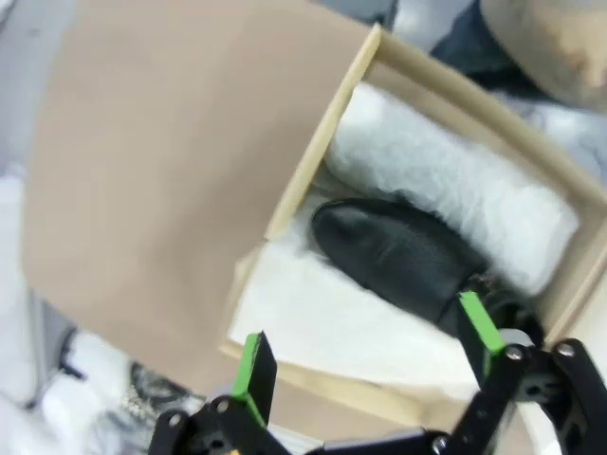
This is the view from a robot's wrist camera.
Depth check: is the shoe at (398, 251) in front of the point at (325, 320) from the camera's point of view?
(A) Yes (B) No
A
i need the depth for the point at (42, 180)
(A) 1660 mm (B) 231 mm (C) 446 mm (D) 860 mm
C
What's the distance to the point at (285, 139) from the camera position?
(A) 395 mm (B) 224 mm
A
